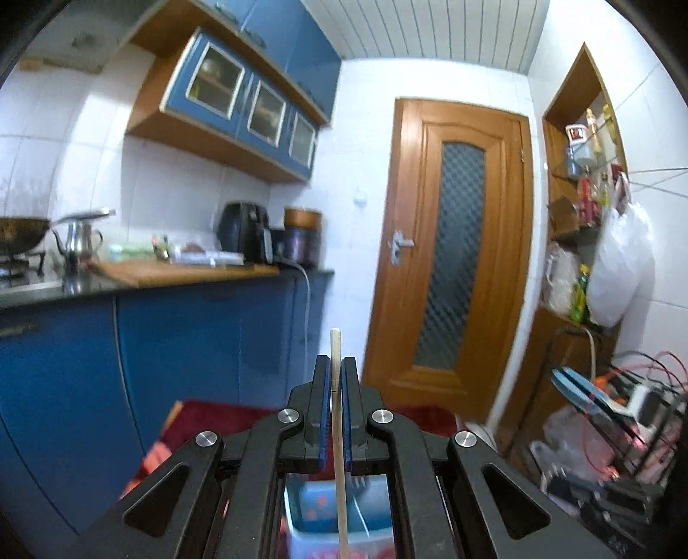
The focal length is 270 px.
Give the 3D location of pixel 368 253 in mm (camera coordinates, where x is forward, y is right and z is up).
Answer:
(1494, 171, 233)

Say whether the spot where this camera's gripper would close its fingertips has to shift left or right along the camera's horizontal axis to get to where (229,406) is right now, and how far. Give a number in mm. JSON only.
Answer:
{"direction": "left", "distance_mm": 201}

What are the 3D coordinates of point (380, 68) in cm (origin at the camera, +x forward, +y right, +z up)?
(130.5, 28.7, 153.8)

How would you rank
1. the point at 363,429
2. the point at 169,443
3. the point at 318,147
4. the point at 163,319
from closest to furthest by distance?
the point at 363,429 → the point at 169,443 → the point at 163,319 → the point at 318,147

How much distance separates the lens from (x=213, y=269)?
2.458ft

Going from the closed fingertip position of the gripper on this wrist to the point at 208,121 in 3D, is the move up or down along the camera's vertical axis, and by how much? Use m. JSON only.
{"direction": "up", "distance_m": 0.663}

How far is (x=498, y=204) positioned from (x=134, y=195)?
1740 mm

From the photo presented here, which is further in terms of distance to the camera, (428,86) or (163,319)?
(428,86)

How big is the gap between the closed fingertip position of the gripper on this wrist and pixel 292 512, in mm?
158

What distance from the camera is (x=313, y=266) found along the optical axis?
1.472m

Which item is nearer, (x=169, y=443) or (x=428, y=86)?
(x=169, y=443)

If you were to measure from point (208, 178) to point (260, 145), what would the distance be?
337mm

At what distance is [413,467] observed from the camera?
0.058 metres

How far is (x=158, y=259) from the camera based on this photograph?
79.9 centimetres

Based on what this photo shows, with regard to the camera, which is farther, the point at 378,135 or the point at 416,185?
the point at 378,135

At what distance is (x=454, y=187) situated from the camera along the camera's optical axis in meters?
1.245

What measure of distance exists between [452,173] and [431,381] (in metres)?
1.159

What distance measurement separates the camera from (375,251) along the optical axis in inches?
58.17

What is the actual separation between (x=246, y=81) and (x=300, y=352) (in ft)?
4.483

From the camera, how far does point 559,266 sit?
2.966 ft

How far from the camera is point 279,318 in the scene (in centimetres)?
113.3

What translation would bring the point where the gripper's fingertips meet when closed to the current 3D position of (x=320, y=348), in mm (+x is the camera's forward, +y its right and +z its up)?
(1519, -108, -302)

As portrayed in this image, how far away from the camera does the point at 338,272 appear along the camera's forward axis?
1568 mm

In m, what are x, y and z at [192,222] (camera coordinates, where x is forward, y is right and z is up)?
(1.121, -0.706, 0.352)

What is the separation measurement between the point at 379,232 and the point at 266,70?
1.061 meters

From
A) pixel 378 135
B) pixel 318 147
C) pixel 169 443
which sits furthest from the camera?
pixel 318 147

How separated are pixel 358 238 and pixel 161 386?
4.076ft
